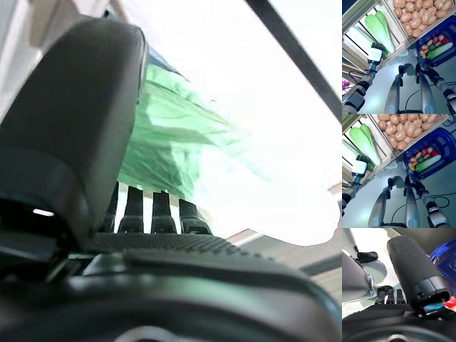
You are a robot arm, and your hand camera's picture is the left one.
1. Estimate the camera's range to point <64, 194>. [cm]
Maybe 5 centimeters.
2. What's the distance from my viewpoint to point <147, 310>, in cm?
I'd estimate 4 centimeters.
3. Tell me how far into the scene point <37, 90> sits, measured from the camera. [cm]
That's 6 centimeters.
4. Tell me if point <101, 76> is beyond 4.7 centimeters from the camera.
Yes.
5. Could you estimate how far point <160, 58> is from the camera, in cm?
Close to 17 centimeters.
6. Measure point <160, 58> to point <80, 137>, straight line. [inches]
They're about 6 inches apart.
